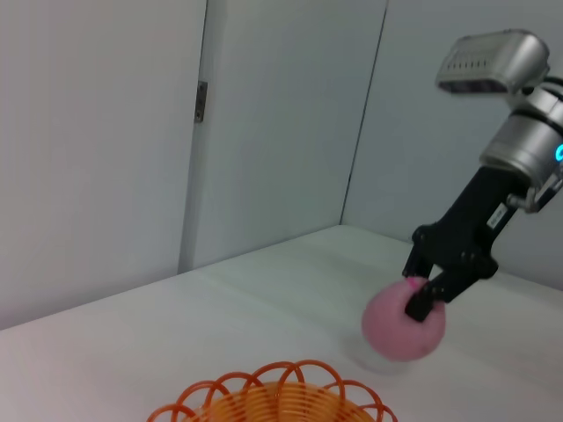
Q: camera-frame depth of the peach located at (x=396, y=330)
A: I'd estimate 43.0 cm.
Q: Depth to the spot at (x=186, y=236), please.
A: 61.7 cm from the camera.
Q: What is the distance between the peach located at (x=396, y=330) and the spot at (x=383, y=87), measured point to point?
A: It comes to 54.9 cm.
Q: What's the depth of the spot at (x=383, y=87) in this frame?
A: I'd say 88.3 cm.
